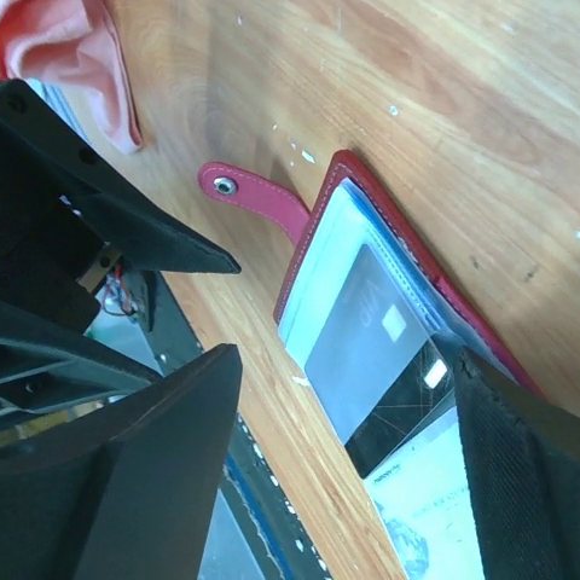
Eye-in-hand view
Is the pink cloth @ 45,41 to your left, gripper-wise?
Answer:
yes
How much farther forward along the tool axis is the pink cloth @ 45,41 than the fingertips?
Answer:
approx. 26.2 centimetres
